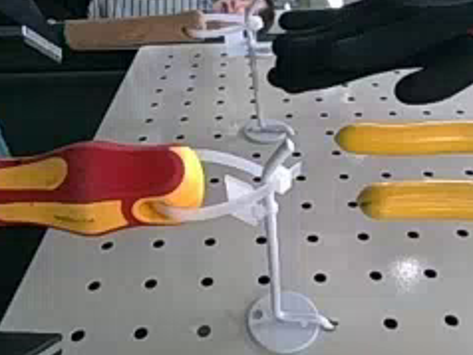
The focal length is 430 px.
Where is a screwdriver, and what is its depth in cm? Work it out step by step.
Position in the image: (110, 173)
Edges: (51, 153), (51, 227)
Span in pixels = 227 − 153 = 74 px
Physical span ≈ 2.3 cm
Distance from the camera = focal length × physical span / span in pixels = 430 × 2.3 / 74 = 13.4 cm
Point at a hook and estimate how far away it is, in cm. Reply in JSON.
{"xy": [275, 248], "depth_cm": 16.7}
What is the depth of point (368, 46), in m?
0.249
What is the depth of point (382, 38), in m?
0.249
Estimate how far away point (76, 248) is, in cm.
24.2
